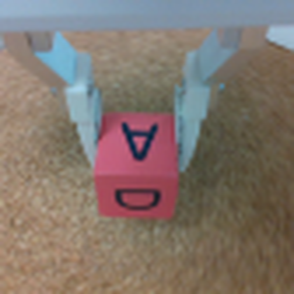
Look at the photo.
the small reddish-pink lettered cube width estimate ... 4 cm
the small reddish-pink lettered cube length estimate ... 5 cm
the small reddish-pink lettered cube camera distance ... 16 cm
